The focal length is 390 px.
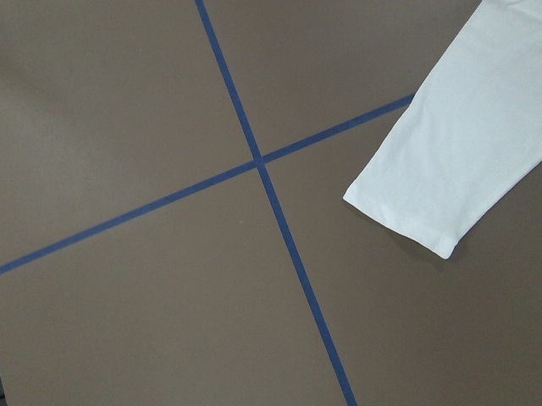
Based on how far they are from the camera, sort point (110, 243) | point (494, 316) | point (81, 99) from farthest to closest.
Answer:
1. point (81, 99)
2. point (110, 243)
3. point (494, 316)

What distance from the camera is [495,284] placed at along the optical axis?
420mm

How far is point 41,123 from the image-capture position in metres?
0.526

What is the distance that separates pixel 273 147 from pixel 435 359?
0.296 metres

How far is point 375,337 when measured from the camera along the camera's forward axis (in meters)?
0.429

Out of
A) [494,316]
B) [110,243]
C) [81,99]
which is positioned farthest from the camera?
[81,99]

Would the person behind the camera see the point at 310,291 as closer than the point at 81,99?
Yes

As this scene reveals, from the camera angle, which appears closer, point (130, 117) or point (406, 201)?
point (406, 201)

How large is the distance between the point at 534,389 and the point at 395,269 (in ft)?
0.593

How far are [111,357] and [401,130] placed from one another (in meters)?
0.435

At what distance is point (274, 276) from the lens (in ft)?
1.492

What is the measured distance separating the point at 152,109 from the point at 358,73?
0.262 metres

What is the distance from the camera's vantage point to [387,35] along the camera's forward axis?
1.567 ft

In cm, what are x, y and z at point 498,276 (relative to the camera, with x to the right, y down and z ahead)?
(24.3, 7.6, 42.0)

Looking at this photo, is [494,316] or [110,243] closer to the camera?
[494,316]

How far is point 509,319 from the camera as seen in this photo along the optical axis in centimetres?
41.3

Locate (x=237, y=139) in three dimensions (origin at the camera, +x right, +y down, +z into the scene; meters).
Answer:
(-0.042, -0.081, 0.485)

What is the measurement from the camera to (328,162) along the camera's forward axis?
0.465m

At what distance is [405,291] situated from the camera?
432 mm

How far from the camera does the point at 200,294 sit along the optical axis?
18.28 inches

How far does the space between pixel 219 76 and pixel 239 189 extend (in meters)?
0.149

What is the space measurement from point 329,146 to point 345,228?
0.099 metres

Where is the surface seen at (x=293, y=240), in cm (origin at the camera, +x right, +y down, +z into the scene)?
(2.6, 4.1, 45.8)
